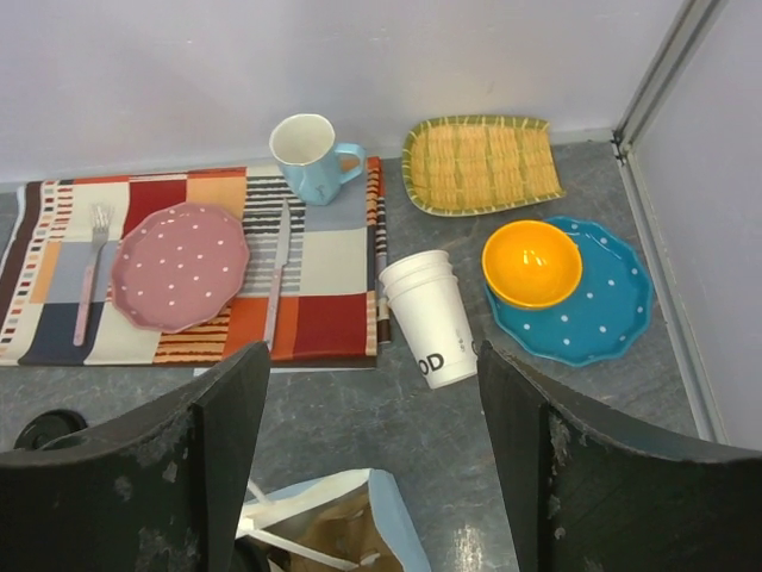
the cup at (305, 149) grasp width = 11.2 centimeters.
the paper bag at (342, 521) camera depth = 47.1 centimeters.
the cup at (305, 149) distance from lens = 61.3 centimeters.
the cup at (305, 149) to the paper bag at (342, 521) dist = 44.6 centimeters.
